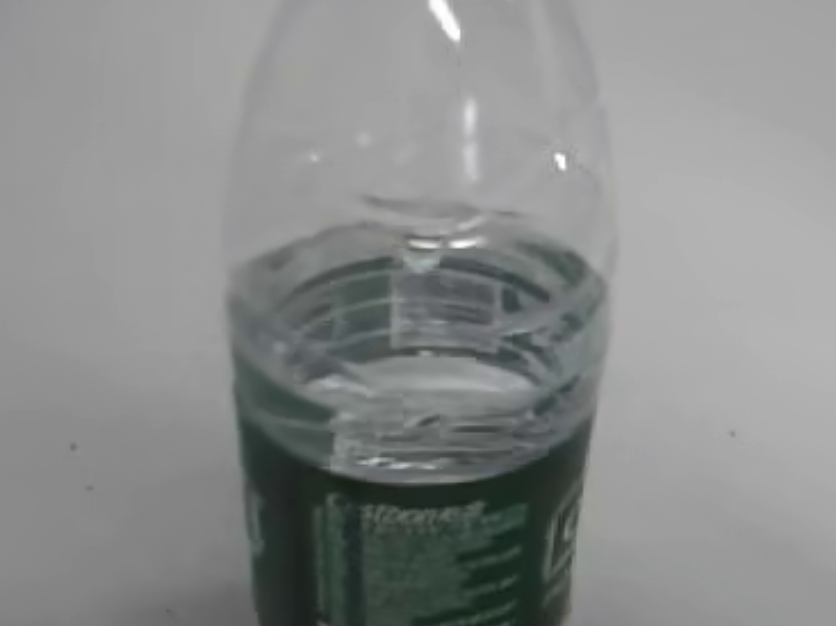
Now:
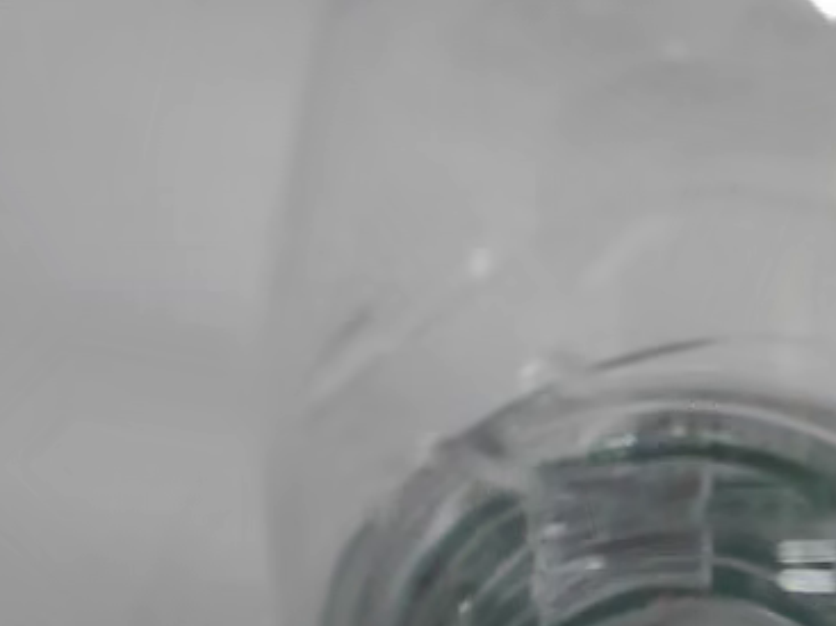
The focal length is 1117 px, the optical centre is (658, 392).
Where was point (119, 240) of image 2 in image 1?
[260, 123]
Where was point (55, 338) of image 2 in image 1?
[199, 176]
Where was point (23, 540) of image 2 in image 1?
[145, 286]
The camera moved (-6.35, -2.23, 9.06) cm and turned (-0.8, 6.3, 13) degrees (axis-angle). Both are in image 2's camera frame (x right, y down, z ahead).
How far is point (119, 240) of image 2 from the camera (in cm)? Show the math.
Same point in image 1: (260, 123)
Lens distortion: small
With the camera's turn undone = (260, 123) rotated by (0.8, -6.3, -13) degrees = (59, 209)
Shift in x = 59 − 119 = -60 px
Pixels from centre = 59 − 658 = -599 px
Depth = (focal length × move right − pixels from centre × move ahead) ÷ shift = (1117 × (-6.35) − (-599) × 9.06) ÷ (-60) = (-7092.95 − (-5426.94)) ÷ (-60) = -1666.01 ÷ (-60) = 27.8 cm
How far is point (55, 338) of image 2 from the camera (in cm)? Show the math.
Same point in image 1: (199, 176)
Lens distortion: small
With the camera's turn undone = (199, 176) rotated by (0.8, -6.3, -13) degrees = (6, 277)
Shift in y = 277 − 338 = -61 px
Pixels from centre = 277 − 392 = -115 px
Depth = (focal length × move down − pixels from centre × move ahead) ÷ shift = (1117 × (-2.23) − (-115) × 9.06) ÷ (-61) = (-2490.91 − (-1041.9)) ÷ (-61) = -1449.01 ÷ (-61) = 23.8 cm
